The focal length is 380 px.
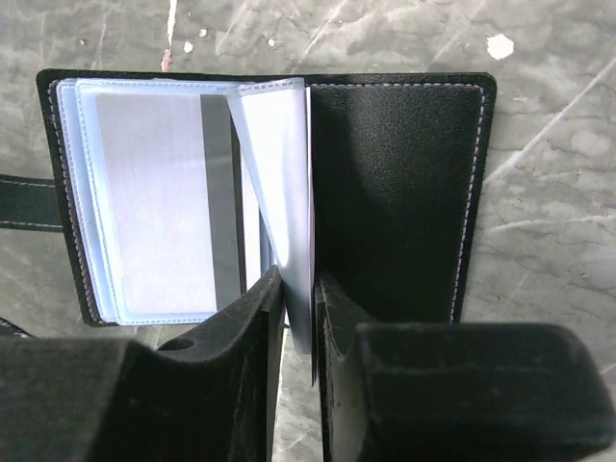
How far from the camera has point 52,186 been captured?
0.192 meters

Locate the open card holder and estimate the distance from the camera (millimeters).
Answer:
(395,192), 123 millimeters

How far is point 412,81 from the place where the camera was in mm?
114

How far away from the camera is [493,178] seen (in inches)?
4.91

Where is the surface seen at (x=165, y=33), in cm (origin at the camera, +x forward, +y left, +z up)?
(14.8, 5.9, 7.7)

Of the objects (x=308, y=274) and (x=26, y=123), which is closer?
(x=308, y=274)

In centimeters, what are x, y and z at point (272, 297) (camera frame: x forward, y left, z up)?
(11.0, 1.2, -2.0)

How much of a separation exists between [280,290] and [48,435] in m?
0.099

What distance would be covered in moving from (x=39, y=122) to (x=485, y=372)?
0.222 meters

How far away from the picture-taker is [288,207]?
0.117m

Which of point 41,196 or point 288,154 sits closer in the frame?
point 288,154

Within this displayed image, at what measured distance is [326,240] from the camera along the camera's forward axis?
0.133 m

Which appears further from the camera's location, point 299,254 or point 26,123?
point 26,123

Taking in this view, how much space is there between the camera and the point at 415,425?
0.029 m

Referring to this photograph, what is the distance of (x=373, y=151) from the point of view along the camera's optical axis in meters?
0.119

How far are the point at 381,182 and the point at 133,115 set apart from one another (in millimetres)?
89

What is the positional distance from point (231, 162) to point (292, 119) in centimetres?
4.1

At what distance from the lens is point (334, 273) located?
0.137m
